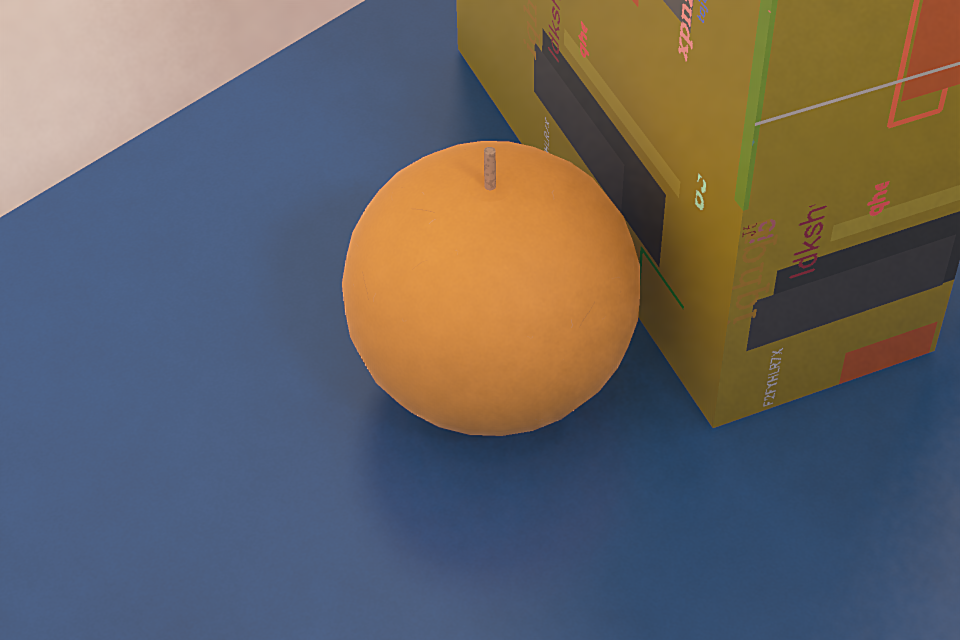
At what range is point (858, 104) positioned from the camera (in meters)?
0.330

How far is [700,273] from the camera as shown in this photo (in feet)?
1.212

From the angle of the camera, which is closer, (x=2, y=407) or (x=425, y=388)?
(x=425, y=388)

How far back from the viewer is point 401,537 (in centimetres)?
37.1

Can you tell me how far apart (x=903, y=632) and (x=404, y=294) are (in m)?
0.128

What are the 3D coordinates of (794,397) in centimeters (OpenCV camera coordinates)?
(7.5, 1.8, 39.5)

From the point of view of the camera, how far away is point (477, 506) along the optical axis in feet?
1.235

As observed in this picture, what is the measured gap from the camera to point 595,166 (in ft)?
1.349

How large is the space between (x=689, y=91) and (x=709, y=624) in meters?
0.113

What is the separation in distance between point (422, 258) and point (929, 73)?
11.0cm

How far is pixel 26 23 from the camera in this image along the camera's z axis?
57.5 centimetres

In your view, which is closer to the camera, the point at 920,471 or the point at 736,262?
the point at 736,262

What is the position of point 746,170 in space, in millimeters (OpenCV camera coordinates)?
(53, -30, 332)

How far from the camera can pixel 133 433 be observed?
39.3 centimetres

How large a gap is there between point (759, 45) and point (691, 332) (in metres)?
0.092

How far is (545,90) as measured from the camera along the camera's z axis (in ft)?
1.408

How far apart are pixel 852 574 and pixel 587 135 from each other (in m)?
0.125

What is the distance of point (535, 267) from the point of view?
1.142ft

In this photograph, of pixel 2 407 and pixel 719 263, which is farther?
pixel 2 407

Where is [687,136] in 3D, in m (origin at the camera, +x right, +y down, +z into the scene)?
(0.044, -0.039, 0.354)

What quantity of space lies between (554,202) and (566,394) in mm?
42
